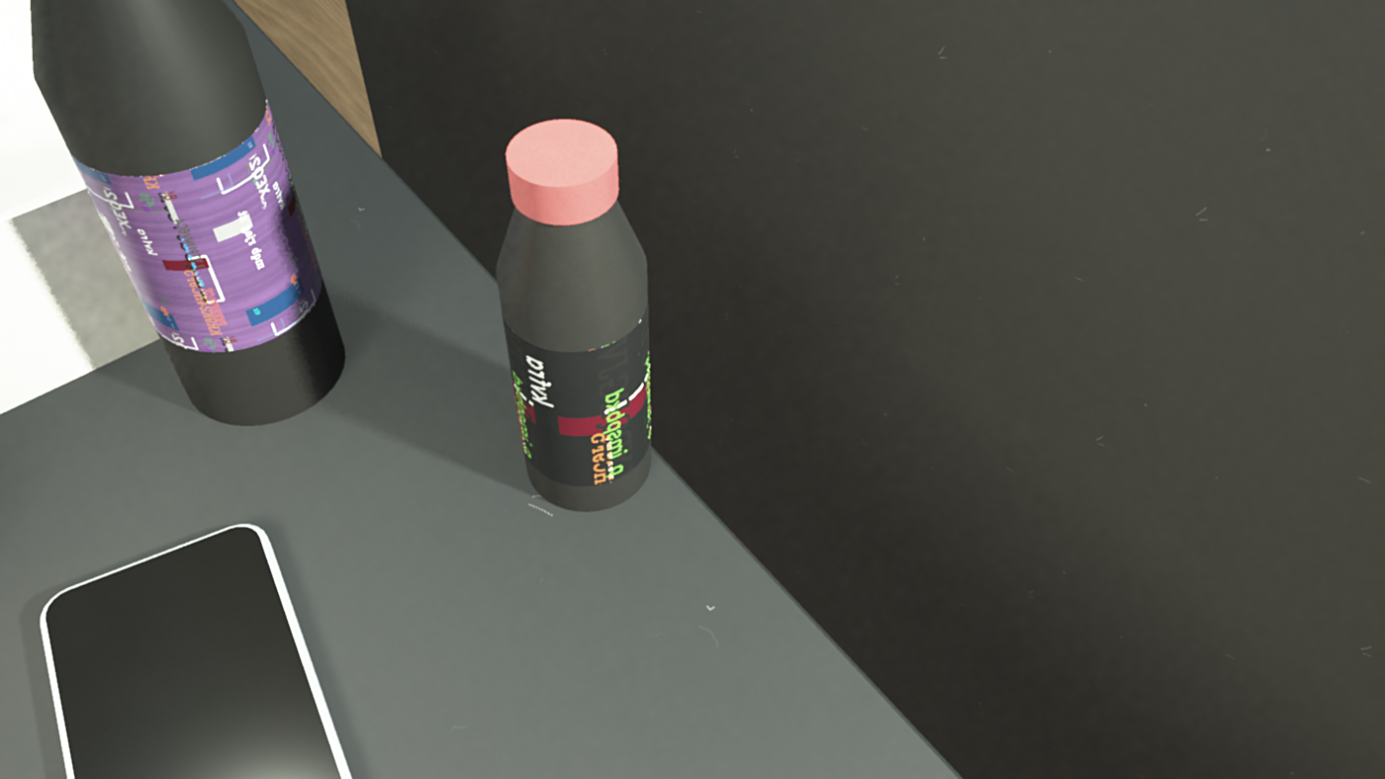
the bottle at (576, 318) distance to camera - 32.5 centimetres
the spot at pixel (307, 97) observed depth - 55.8 centimetres
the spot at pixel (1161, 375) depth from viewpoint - 57.1 centimetres
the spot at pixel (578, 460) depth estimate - 37.4 centimetres
